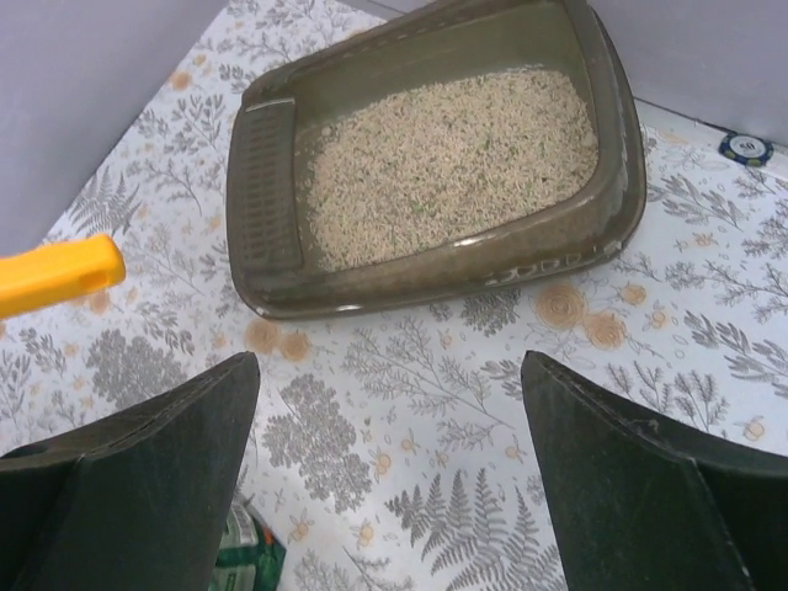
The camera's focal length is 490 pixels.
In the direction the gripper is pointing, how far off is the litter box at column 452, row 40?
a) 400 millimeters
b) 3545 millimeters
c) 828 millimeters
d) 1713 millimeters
a)
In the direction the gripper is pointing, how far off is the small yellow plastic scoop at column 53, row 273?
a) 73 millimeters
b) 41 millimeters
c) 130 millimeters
a)
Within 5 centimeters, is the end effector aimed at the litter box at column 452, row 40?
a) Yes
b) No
b)
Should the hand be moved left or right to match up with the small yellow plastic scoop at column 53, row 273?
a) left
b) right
a)
